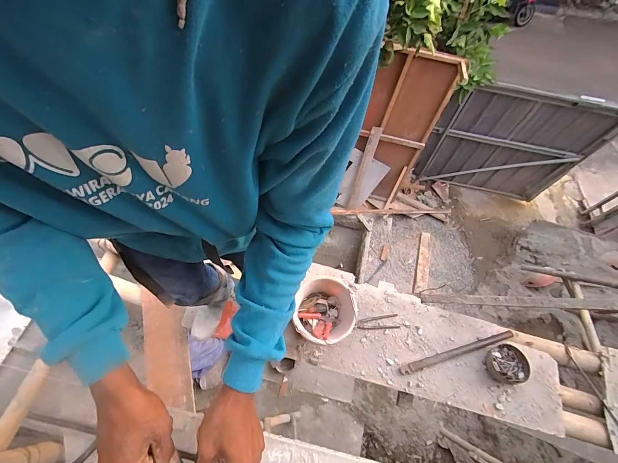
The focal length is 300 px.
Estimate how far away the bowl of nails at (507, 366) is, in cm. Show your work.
Edge pixels: (484, 363), (529, 363)
Real span ≈ 17.6 cm
Span in pixels = 529 − 484 = 45 px
Distance = focal length × real span / span in pixels = 300 × 17.6 / 45 = 117.3 cm
